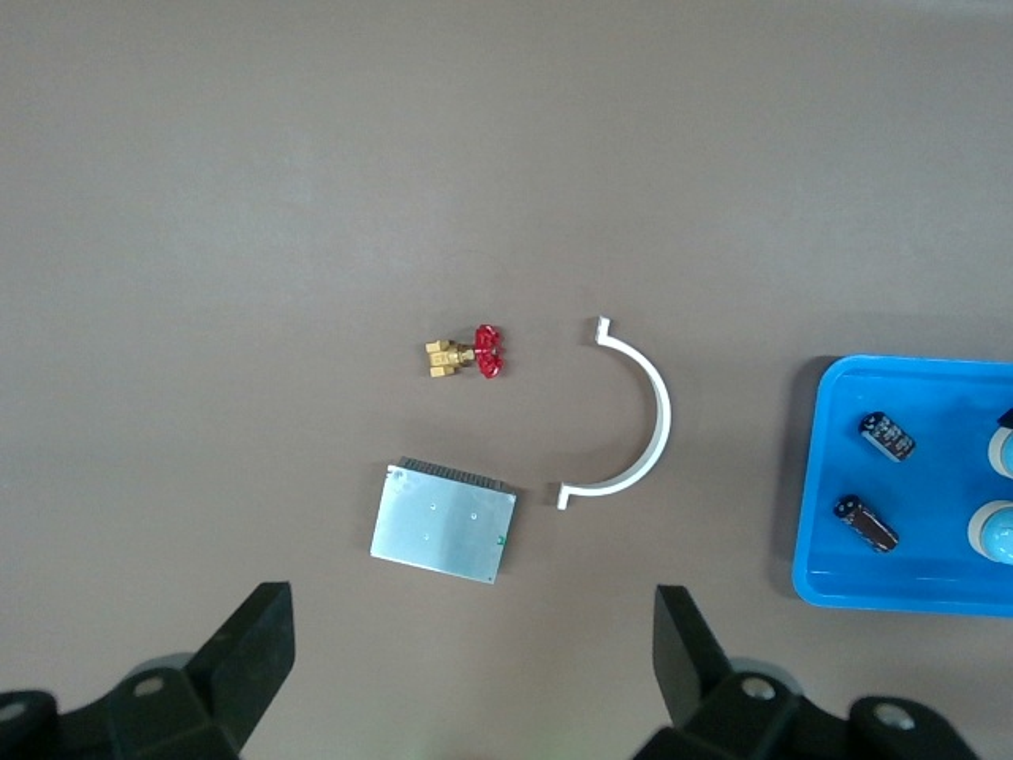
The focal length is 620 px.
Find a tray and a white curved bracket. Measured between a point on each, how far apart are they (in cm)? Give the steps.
Tray: at (947, 402), depth ≈ 62.6 cm
White curved bracket: at (662, 404), depth ≈ 60.6 cm
Difference in the image plane ≈ 30.0 cm
Depth difference = 62.6 - 60.6 = 2.0 cm
Distance = sqrt(difference in the image plane^2 + depth difference^2) = sqrt(30.0^2 + 2.0^2) = 30.1 cm
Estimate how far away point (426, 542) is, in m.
0.614
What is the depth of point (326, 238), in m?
0.609
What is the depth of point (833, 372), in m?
0.590
